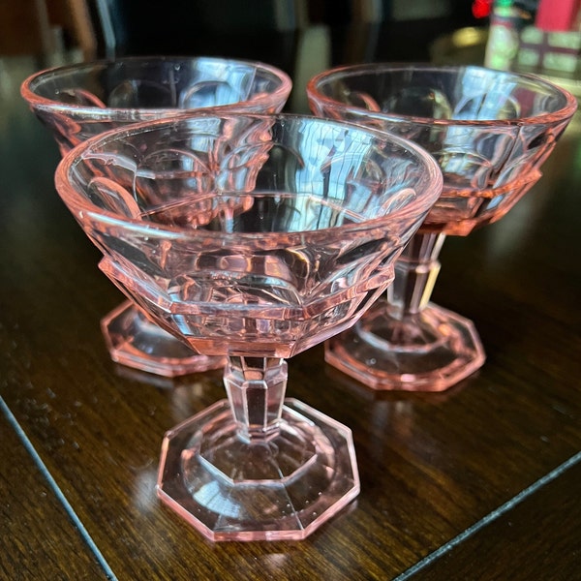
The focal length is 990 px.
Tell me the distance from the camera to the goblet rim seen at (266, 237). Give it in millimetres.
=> 233 millimetres
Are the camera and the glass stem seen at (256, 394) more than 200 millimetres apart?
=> yep
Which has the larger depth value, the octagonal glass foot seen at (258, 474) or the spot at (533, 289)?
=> the spot at (533, 289)
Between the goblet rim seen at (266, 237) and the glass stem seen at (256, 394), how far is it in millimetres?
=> 75 millimetres
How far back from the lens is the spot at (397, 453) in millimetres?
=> 295 millimetres
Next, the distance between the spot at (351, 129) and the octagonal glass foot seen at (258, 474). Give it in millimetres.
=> 106 millimetres
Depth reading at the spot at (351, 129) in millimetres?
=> 286 millimetres
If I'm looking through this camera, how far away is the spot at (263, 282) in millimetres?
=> 261 millimetres
